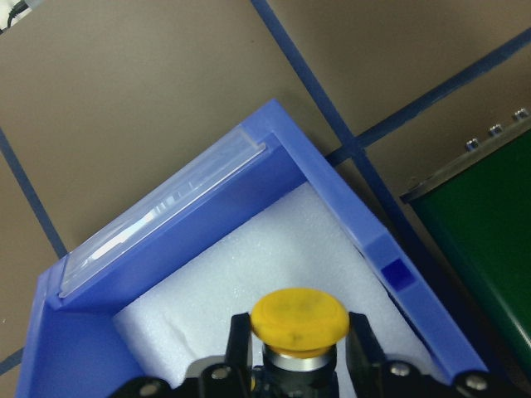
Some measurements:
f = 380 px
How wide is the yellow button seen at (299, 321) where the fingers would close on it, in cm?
3.7 centimeters
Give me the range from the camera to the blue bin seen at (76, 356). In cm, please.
22.9 centimeters
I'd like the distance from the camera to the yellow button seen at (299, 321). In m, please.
0.145 meters
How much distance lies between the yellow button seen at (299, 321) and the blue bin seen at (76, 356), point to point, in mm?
160 millimeters
